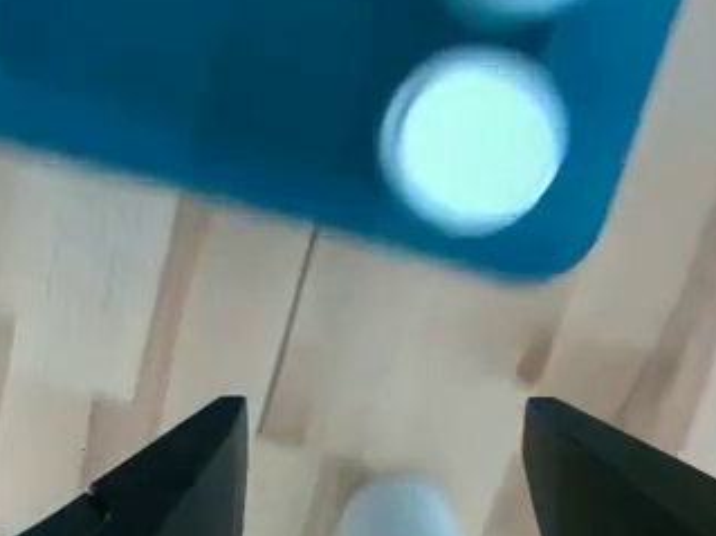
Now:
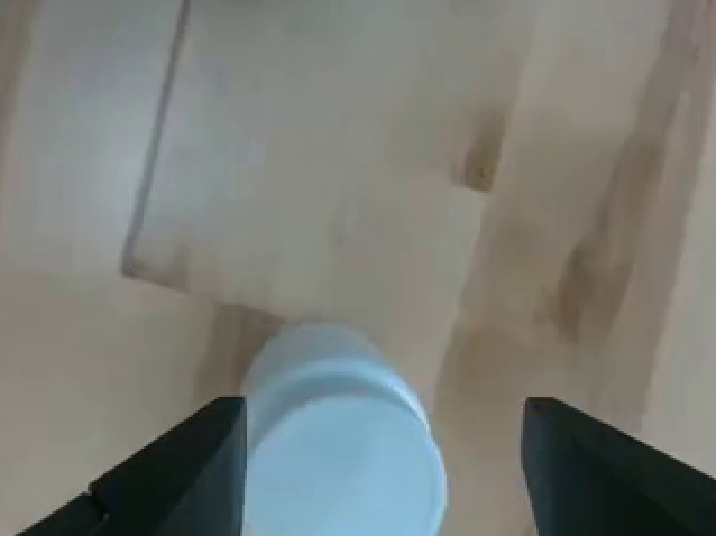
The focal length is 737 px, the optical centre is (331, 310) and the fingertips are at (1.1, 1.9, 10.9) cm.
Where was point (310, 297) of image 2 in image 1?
[394, 456]
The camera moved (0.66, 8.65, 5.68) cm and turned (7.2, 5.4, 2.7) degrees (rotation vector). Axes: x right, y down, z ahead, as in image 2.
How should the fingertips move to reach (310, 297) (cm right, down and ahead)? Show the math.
In image 1: (394, 456)
Lens distortion: small
Without the rotation = (394, 456) rotated by (-7.2, -5.4, -2.7) degrees = (334, 553)
Parallax in y = 553 − 297 = 256 px
Pixels from centre = 553 − 310 = 243 px
Depth = (focal length × move down − pixels from centre × move ahead) ÷ parallax = (737 × 8.65 − 243 × 5.68) ÷ 256 = (6375.05 − 1380.24) ÷ 256 = 4994.81 ÷ 256 = 19.5 cm
Right of the camera = (x − centre x) × depth ÷ focal length = (310 − 331) × 19.5 ÷ 737 = -0.6 cm
Down from the camera = (y − centre y) × depth ÷ focal length = (297 − 310) × 19.5 ÷ 737 = -0.3 cm
From the fingertips = (right, down, depth) − fingertips = (-0.6, -0.3, 19.5) − (1.1, 1.9, 10.9) = (-1.7, -2.2, 8.6) cm
Between the fingers? no
